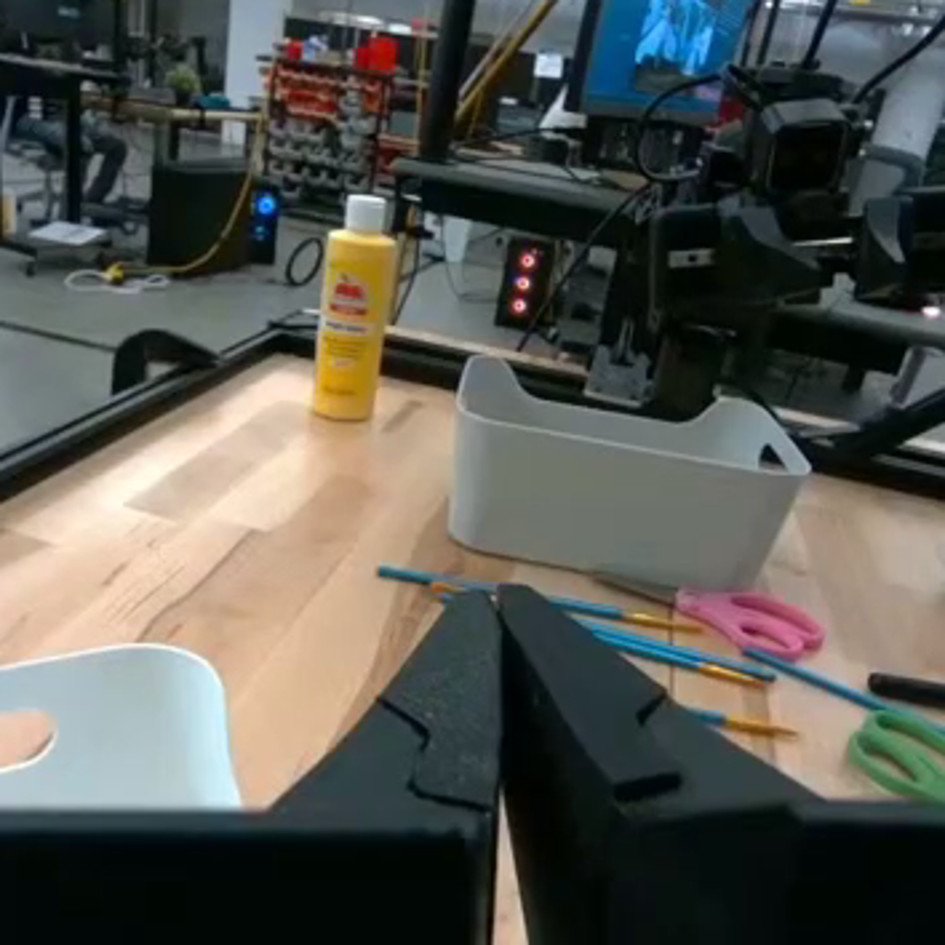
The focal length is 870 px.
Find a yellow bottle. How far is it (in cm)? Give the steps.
Location: (356, 305)
Opposite edges: (345, 417), (367, 196)
Apparent span = √((367 - 345)² + (417 - 196)²) = 222 px
Real span ≈ 16.1 cm
Depth = focal length × real span / apparent span = 870 × 16.1 / 222 = 63.1 cm
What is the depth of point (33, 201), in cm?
481.3
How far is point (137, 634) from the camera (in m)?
0.381
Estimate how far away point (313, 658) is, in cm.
38.3
